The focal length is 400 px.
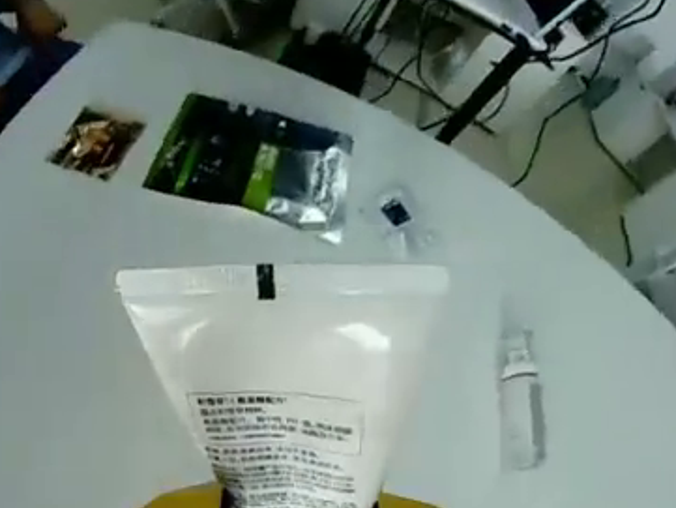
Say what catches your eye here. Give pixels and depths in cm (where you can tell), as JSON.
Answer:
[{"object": "green sachet", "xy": [248, 160], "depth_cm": 30.6}, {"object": "white tube", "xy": [279, 413], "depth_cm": 7.6}, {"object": "slim clear vial", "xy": [521, 398]}, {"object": "small brown packet", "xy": [98, 141], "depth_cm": 26.5}, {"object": "white worktop", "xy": [10, 405], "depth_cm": 16.4}]

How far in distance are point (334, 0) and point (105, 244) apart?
1667mm

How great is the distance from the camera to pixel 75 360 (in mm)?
195

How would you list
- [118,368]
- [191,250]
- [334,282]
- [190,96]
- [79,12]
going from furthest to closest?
1. [79,12]
2. [190,96]
3. [191,250]
4. [118,368]
5. [334,282]

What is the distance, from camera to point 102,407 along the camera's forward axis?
7.47 inches

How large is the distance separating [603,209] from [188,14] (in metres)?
2.734

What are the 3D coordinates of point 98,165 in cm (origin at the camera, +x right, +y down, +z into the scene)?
(-17.8, -7.3, 25.6)

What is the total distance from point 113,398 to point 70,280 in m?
0.083

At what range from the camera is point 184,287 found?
65 millimetres

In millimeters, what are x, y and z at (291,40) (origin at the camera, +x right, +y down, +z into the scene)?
(-174, -925, 1519)

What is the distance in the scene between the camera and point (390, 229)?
13.18 inches

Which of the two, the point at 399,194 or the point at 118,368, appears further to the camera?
the point at 399,194

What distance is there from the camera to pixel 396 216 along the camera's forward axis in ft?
1.121

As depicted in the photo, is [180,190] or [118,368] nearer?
[118,368]

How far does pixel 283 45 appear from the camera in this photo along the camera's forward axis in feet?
5.202

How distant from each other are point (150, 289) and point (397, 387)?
5.0 centimetres

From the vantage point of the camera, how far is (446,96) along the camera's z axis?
1837 mm

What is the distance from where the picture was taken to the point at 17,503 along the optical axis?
0.139 meters
